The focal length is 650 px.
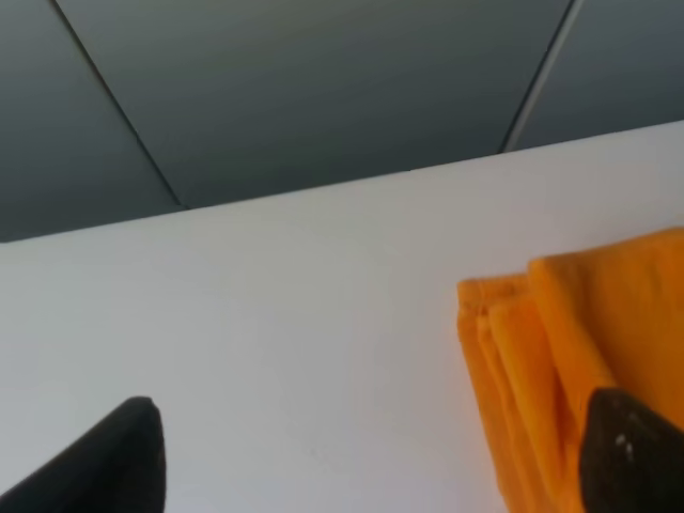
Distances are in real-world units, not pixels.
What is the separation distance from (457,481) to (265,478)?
121 mm

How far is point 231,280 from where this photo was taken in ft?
1.49

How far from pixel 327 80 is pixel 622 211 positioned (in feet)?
0.87

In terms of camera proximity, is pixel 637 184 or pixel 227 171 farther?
pixel 227 171

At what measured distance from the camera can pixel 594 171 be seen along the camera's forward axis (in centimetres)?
48.0

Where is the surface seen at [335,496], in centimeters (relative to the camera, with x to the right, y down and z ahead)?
(-0.4, 15.2, 40.8)

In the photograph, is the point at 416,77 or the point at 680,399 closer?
the point at 680,399

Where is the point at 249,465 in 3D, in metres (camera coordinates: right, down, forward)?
(-0.058, 0.135, 0.414)

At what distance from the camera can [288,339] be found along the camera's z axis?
17.34 inches

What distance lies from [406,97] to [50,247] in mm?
337

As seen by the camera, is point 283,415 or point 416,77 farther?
point 416,77

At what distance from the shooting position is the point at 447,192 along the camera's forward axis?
475 mm

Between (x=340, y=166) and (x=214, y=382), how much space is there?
0.34m

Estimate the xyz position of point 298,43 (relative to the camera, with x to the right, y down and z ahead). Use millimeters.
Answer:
(-34, -167, 520)

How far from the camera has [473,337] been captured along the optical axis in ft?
1.36

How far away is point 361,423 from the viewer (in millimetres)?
423

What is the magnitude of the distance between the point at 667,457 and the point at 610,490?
0.02 meters

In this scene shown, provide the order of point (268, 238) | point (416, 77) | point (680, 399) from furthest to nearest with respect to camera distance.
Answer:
point (416, 77) > point (268, 238) > point (680, 399)

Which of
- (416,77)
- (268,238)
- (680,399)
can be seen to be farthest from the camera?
(416,77)

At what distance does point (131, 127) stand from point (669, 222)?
449 millimetres

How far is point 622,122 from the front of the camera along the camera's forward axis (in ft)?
2.38

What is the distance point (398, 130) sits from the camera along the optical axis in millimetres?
665

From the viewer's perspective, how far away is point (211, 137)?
0.62 meters
